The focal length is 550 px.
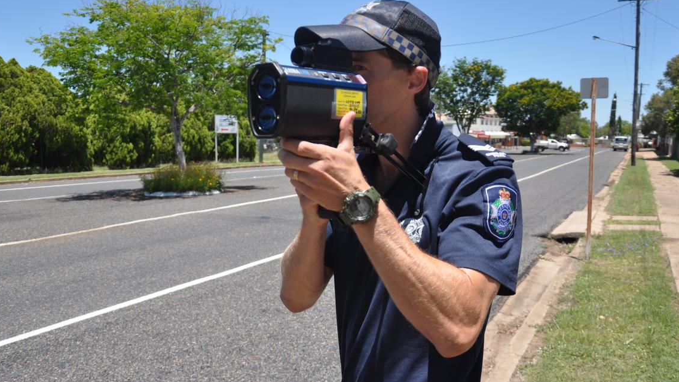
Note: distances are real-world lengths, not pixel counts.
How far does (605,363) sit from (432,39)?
123 inches

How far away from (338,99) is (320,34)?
22 centimetres

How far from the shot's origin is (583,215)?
11166 millimetres

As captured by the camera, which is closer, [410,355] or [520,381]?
[410,355]

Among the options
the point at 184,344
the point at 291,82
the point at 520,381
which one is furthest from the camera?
the point at 184,344

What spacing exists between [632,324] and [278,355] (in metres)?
2.82

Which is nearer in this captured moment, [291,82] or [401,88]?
[291,82]

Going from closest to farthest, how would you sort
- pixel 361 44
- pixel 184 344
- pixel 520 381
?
pixel 361 44, pixel 520 381, pixel 184 344

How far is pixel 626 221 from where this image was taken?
10.2m

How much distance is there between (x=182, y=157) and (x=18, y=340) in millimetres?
12607

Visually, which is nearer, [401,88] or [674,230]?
[401,88]

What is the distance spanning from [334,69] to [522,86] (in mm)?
55849

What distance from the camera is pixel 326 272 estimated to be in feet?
5.29

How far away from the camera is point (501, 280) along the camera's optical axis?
1.25m

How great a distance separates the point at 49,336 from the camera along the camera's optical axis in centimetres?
440

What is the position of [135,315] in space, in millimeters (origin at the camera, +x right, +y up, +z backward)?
(-1791, -1091, -4872)

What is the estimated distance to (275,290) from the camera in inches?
224

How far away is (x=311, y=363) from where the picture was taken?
391 cm

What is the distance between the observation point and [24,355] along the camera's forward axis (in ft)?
13.3

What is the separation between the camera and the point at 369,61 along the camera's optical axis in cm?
136

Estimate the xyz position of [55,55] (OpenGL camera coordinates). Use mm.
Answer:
(-7051, 3371, -13759)

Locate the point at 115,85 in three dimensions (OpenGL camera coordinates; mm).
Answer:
(-5798, 2746, -14331)

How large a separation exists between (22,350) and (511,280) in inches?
163
